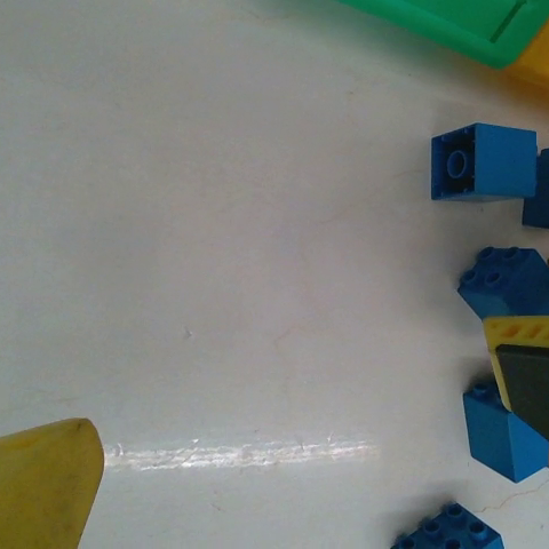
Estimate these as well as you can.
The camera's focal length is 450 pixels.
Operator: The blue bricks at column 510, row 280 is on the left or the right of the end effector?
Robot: Right.
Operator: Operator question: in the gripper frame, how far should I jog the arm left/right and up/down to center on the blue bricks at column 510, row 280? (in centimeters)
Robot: 9.0 centimeters right and 2.4 centimeters down.
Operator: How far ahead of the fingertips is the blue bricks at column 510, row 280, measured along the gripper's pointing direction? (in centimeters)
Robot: 12.4 centimeters.
